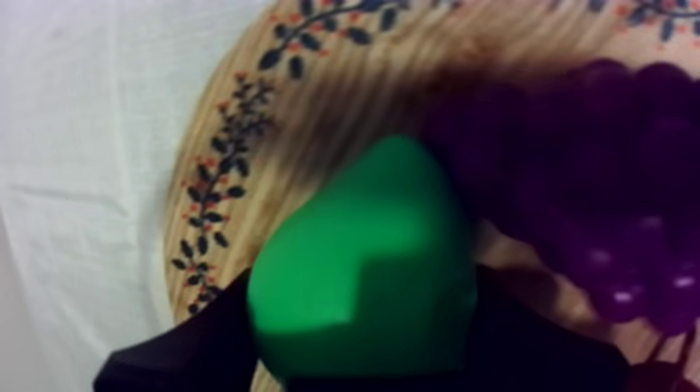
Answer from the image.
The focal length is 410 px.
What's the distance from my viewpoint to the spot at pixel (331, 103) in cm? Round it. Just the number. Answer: 13
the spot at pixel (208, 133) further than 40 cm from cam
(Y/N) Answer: N
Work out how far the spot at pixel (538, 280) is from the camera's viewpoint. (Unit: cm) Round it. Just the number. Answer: 13
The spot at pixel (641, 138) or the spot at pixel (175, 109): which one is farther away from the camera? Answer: spot at pixel (175, 109)
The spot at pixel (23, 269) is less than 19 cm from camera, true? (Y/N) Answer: N
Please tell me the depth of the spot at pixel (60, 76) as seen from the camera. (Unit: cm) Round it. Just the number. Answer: 19
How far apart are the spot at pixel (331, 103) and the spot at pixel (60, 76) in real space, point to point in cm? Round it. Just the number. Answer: 19
